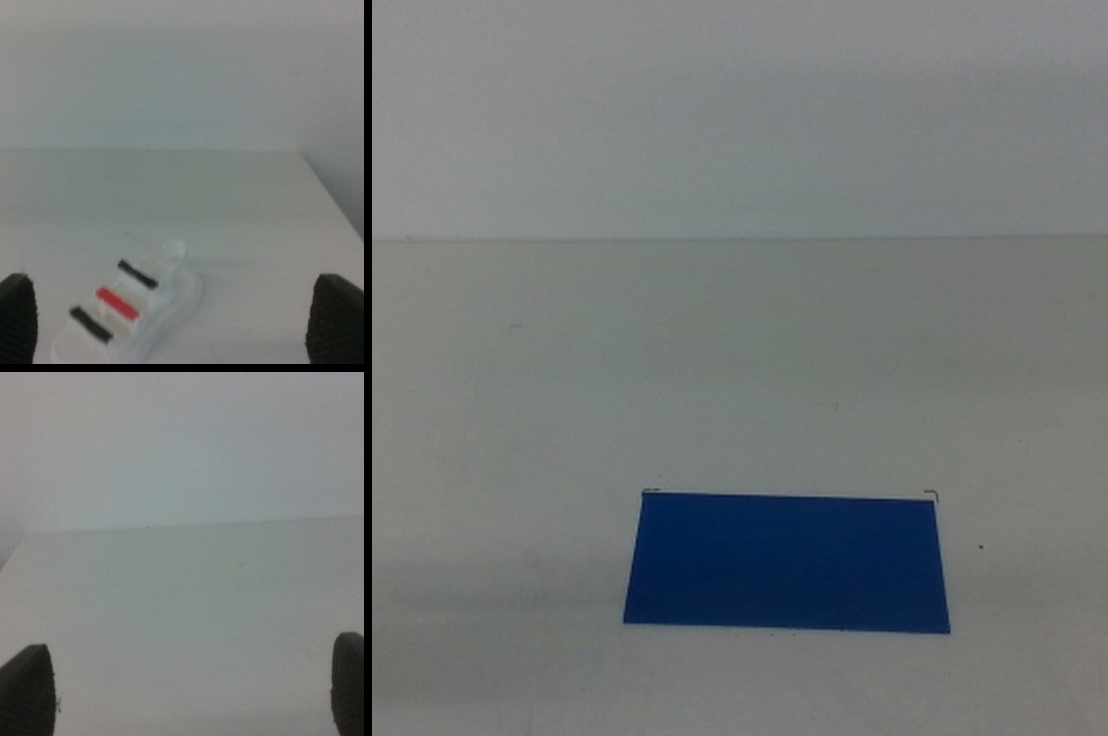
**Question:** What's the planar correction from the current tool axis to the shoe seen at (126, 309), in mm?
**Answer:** Left by 25 millimetres / down by 119 millimetres

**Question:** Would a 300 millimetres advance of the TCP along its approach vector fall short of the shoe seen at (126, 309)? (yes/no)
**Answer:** No

